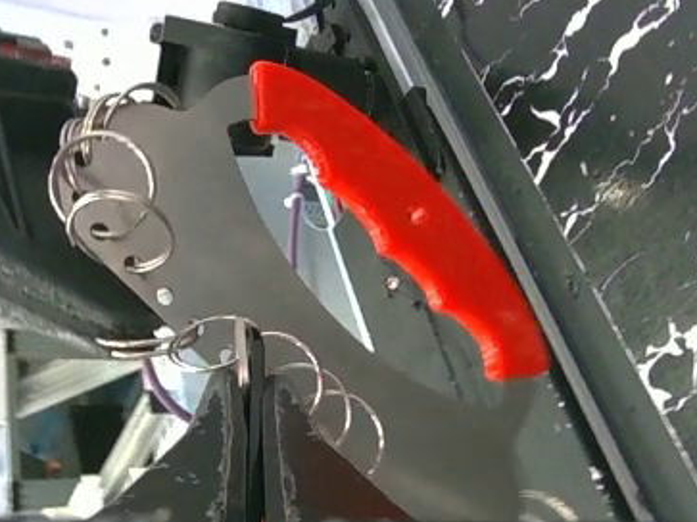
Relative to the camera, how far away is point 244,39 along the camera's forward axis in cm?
43.9

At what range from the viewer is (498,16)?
43.2 centimetres

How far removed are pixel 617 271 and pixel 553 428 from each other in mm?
82

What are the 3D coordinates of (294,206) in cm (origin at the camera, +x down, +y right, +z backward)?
(-4.4, -4.4, -60.6)

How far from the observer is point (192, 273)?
0.537 feet

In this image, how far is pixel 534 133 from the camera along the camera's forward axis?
1.321 feet

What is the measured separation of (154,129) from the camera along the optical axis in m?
0.159

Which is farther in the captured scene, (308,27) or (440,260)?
(308,27)

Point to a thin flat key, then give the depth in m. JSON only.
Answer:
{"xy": [252, 392], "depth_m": 0.125}

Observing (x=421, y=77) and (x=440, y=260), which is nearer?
(x=440, y=260)

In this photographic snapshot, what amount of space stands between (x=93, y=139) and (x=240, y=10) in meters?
0.317

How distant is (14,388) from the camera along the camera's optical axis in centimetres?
221.6

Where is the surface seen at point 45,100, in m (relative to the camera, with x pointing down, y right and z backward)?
(-0.043, -0.082, -0.197)

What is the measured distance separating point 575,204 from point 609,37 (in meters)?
0.079

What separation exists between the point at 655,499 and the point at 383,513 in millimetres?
289

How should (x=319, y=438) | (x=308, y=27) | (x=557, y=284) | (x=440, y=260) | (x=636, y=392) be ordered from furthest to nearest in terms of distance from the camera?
(x=308, y=27), (x=557, y=284), (x=636, y=392), (x=440, y=260), (x=319, y=438)

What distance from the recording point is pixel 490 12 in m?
0.439

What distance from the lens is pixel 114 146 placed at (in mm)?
156
